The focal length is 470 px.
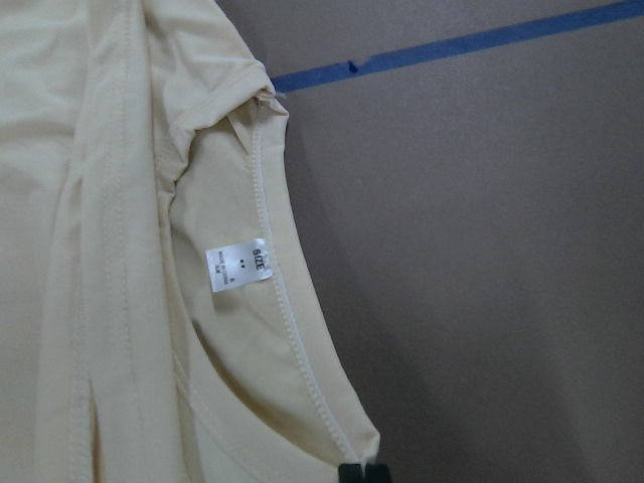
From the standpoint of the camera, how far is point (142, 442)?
0.180m

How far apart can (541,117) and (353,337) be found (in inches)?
5.47

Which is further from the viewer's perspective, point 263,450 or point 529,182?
point 529,182

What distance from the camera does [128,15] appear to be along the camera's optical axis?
237 millimetres

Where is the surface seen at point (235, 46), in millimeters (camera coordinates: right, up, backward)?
(-43, 95, -229)

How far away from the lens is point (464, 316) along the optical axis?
0.206 meters

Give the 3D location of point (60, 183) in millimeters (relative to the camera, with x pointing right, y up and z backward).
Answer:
(-132, 28, -233)

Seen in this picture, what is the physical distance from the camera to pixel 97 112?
22.7 centimetres

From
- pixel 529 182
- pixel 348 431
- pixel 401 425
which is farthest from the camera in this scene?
pixel 529 182

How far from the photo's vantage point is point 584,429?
0.190 m

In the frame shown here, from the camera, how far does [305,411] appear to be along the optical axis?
0.179 meters

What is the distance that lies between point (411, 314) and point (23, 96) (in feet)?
0.749

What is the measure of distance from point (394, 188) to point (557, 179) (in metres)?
0.075

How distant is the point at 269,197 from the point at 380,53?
9.9cm

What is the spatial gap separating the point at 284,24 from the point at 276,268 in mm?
139

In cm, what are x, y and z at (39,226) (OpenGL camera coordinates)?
(-14.1, 0.7, -23.1)

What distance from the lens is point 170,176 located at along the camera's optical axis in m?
0.223

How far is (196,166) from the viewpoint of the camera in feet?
0.734

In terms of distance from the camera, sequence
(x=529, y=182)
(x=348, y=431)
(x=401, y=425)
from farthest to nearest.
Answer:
(x=529, y=182) → (x=401, y=425) → (x=348, y=431)

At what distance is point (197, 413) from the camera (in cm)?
18.9

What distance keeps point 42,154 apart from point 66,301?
3.16 inches

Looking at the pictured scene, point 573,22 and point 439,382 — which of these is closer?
point 439,382

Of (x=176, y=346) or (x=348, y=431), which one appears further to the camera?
(x=176, y=346)
